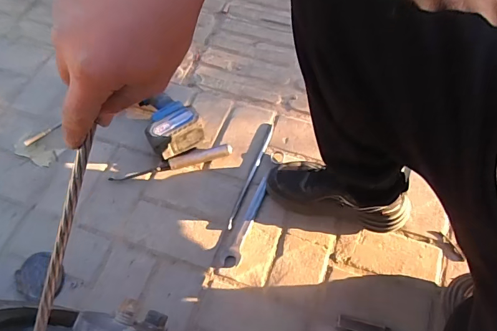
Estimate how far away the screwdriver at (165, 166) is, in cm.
78.3
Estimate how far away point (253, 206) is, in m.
0.75
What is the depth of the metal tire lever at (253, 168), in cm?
78.8
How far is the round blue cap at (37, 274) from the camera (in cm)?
70.3
